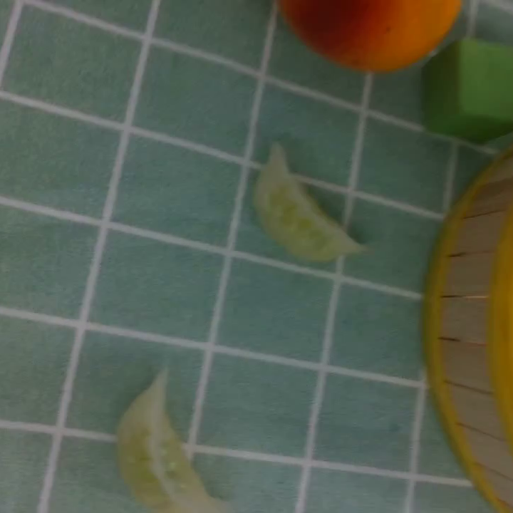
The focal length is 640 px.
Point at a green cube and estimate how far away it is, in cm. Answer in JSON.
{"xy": [476, 73], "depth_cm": 29.0}
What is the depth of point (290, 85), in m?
0.293
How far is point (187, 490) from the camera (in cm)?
25.7
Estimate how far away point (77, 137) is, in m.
0.258
